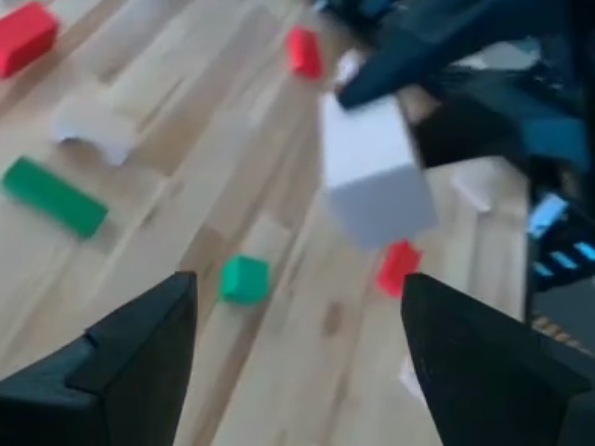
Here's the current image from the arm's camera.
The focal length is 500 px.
Looking through the camera, the spot at pixel 328,216 is about 52 centimeters away.
The distance between the lens and the spot at pixel 341,19 is 68 centimeters.
Measured in 3D, the distance from the spot at pixel 267,337 to the spot at pixel 328,216 is 15 centimeters.
The spot at pixel 399,164 is farther from the camera than the spot at pixel 161,310 by 7 centimeters.
The range from the camera to the spot at pixel 267,337 is 43 centimeters.
